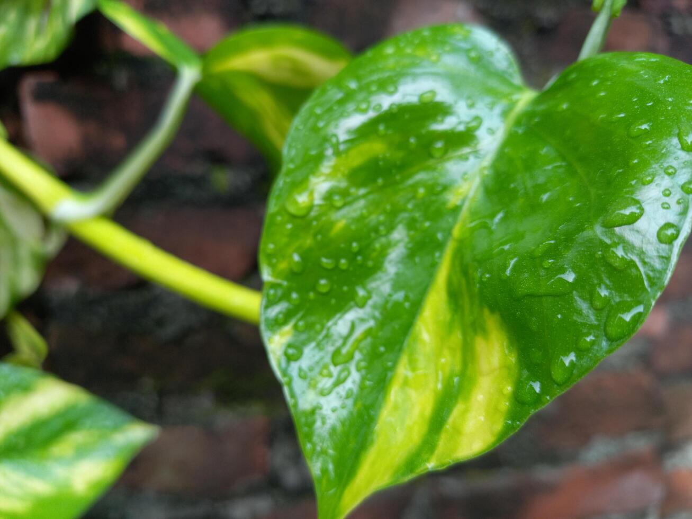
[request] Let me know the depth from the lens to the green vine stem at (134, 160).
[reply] about 0.187 m
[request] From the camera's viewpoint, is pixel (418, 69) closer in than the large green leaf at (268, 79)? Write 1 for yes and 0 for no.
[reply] 1
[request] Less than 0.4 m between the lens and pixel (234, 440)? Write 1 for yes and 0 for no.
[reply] 1
